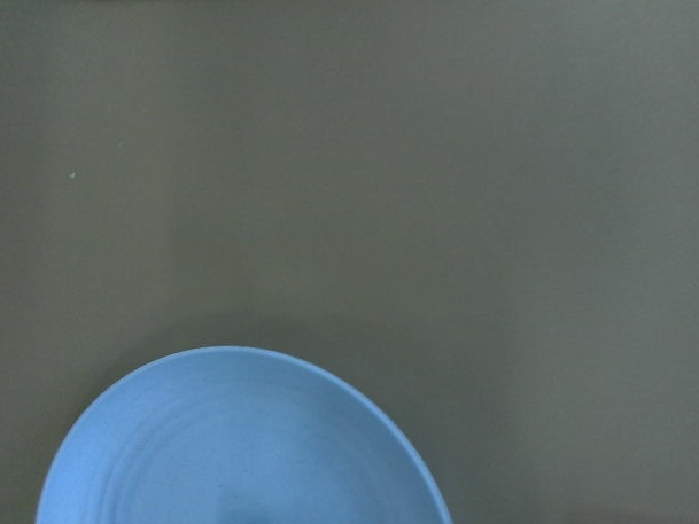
Please tell me the depth of the spot at pixel x=604, y=439 as seen from the camera. In cm, please. Leave out the unit. 24.5
please estimate depth for the spot at pixel x=637, y=256
In cm, please. Leave out the unit. 24.5
From the camera, how far is the spot at pixel x=332, y=464? In cm, please. Leave out the unit. 26.7
what is distance between the spot at pixel x=312, y=93 and the spot at pixel x=268, y=328
In cm, please. Leave out the unit. 12.7
